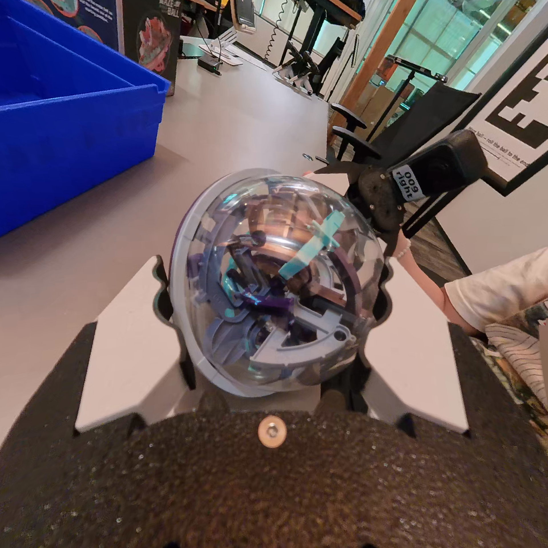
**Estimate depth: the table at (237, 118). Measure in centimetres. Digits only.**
63.5

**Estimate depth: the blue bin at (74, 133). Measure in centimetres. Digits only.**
20.9

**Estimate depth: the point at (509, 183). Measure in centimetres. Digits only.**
51.9

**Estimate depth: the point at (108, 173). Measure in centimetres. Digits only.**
28.2

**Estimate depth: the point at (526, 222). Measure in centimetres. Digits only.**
234.0

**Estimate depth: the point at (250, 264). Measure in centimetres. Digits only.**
11.8

